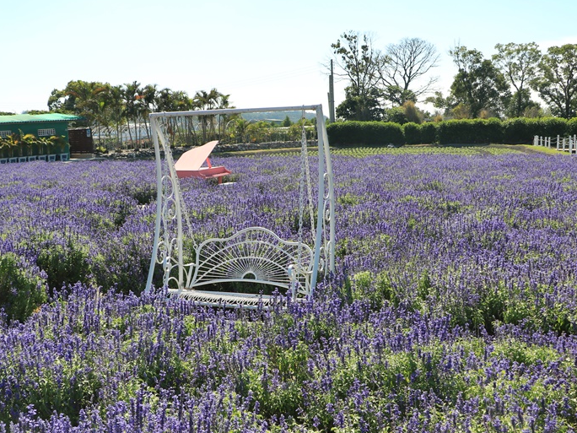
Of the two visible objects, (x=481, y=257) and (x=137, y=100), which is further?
(x=137, y=100)

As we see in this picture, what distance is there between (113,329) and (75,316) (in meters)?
0.42

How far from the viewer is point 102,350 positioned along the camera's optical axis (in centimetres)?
358

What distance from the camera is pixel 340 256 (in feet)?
20.1

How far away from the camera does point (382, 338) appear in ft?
12.0

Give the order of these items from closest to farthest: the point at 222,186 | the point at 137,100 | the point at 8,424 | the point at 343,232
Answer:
the point at 8,424, the point at 343,232, the point at 222,186, the point at 137,100

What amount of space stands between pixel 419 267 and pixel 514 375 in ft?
6.48

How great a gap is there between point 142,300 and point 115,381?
147cm

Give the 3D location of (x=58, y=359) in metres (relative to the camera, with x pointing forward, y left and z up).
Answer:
(3.39, 1.32, -0.83)

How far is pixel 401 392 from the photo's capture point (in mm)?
3176

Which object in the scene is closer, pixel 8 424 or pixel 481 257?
pixel 8 424

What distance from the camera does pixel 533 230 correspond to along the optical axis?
6.59 meters

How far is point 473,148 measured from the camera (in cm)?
3366

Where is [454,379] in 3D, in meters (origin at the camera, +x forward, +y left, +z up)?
(3.25, -0.86, -0.85)

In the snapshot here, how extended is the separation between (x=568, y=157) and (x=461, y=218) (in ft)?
39.5

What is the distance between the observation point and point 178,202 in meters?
5.66

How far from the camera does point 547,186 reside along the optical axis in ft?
32.9

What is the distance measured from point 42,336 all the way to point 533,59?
212 feet

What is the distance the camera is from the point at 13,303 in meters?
5.36

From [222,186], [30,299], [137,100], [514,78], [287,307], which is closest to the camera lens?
[287,307]

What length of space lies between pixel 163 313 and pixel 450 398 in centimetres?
200

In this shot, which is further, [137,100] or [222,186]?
[137,100]

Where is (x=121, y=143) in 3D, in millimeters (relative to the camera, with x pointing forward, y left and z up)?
(37460, 10404, 4539)
